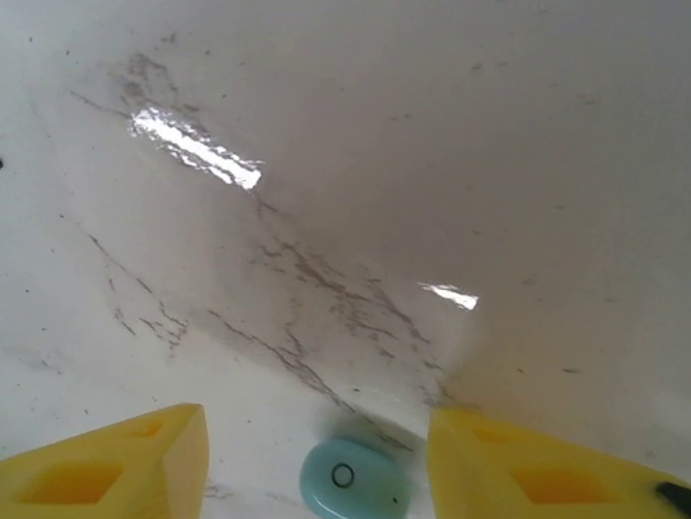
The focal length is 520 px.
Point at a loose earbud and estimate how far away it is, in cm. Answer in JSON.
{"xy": [351, 486], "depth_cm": 9.7}
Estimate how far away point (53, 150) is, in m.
0.09
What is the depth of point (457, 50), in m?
0.07
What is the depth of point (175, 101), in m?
0.08
